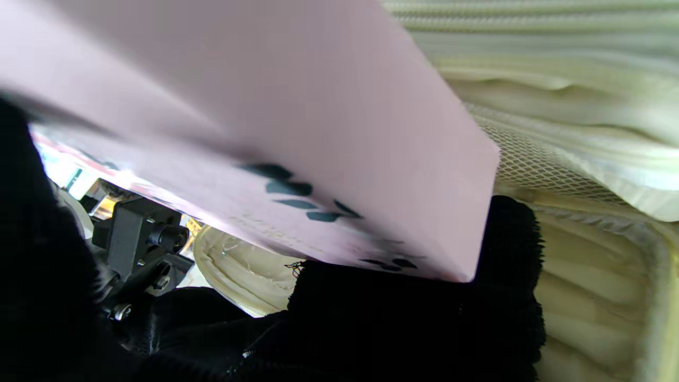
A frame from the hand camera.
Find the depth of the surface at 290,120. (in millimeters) Around 53 millimeters.
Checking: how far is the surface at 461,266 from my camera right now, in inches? 3.1 inches or so.
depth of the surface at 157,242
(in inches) Roughly 7.0 inches.
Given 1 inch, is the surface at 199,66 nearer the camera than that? nope
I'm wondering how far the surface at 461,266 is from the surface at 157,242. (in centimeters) I get 17.3 centimeters.
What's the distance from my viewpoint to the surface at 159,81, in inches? 1.7 inches from the camera.
